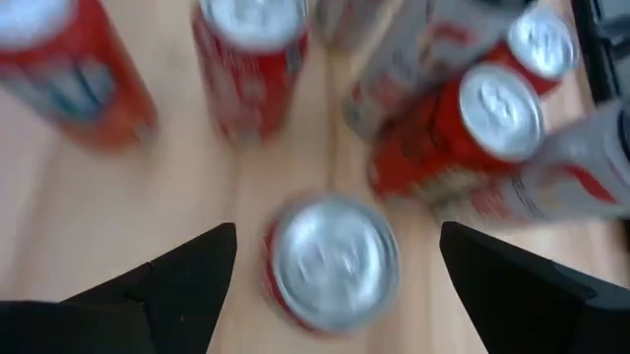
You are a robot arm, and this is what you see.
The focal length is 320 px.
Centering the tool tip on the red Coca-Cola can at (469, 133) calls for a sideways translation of 0.07m to the right.
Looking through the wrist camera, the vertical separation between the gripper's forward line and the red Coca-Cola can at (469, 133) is 0.02m up.
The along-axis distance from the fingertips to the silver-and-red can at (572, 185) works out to 0.06m.
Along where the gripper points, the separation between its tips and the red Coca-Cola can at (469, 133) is 0.07m.
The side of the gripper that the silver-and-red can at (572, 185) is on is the right.
